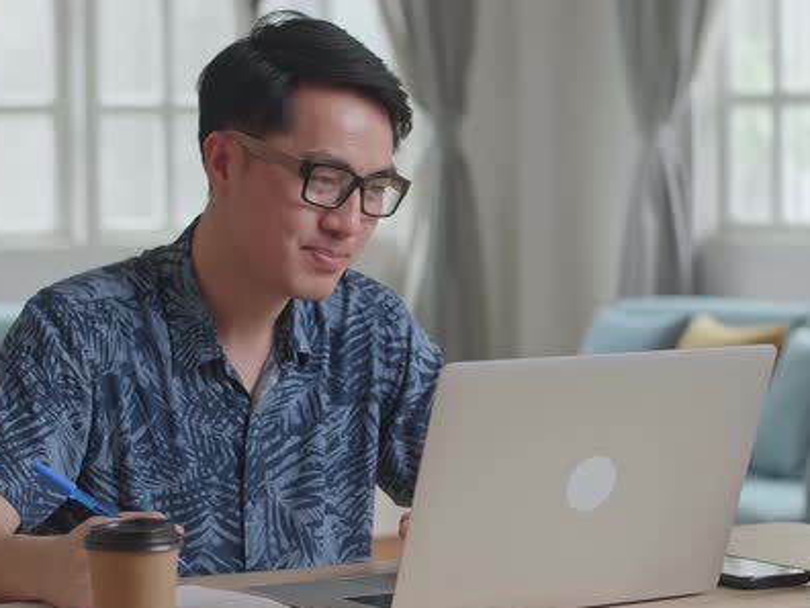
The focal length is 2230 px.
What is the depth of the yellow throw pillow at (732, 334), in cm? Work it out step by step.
Edge pixels: (682, 331), (789, 331)
Physical size ≈ 30.6 cm
Size in the image = 789 - 682 = 107 px
Depth = focal length × physical size / size in the image = 2230 × 30.6 / 107 = 637.7 cm
